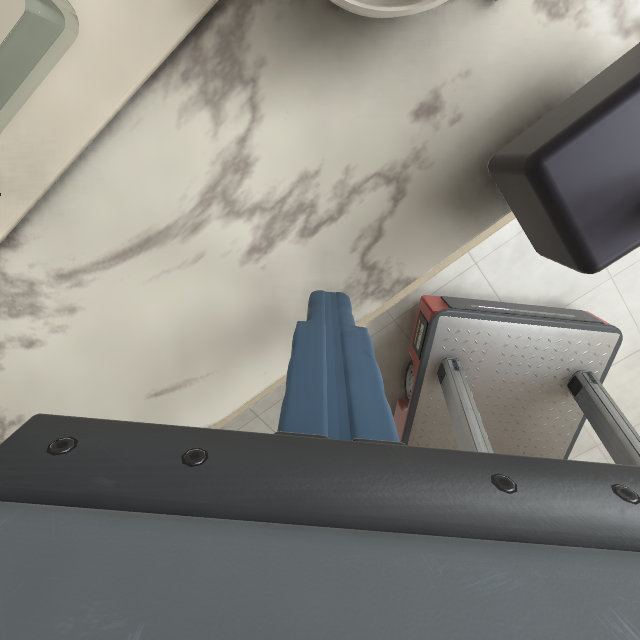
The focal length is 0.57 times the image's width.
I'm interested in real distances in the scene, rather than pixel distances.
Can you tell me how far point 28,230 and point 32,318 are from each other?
0.06m

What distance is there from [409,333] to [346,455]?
3.916 ft

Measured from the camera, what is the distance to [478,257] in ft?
3.72

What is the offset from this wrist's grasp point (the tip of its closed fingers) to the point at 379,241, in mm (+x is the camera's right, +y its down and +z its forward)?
(30, -41, 10)

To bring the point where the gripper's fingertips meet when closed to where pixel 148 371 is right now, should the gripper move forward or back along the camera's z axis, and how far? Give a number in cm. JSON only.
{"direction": "forward", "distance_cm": 4.4}

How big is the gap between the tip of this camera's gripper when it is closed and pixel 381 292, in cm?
4.2

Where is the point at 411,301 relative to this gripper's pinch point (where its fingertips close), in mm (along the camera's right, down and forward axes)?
(285, -54, 981)

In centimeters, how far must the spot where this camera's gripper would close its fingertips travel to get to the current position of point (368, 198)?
6.7

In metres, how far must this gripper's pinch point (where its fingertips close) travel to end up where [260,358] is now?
0.07

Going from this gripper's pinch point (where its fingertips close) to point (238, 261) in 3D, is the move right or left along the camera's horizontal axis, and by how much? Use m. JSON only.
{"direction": "left", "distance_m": 0.053}

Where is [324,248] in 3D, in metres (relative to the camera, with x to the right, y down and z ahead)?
(0.003, -0.042, 0.220)

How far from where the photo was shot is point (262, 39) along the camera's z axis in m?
0.18

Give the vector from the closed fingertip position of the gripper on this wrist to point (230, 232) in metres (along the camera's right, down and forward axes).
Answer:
(-0.056, -0.046, 0.008)

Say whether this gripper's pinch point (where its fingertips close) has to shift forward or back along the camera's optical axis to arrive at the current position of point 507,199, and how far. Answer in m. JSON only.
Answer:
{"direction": "back", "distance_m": 0.029}

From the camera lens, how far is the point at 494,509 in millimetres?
66

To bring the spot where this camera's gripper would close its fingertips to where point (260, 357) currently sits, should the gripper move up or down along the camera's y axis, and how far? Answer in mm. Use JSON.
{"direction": "down", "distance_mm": 29}

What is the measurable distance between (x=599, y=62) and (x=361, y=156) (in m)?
0.12

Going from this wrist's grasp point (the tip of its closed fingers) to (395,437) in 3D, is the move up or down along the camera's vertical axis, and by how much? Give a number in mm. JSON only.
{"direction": "down", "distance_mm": 35}

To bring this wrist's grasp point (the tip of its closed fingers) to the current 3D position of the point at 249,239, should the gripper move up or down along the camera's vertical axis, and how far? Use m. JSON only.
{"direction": "up", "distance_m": 0.042}

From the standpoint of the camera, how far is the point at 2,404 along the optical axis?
0.26 m
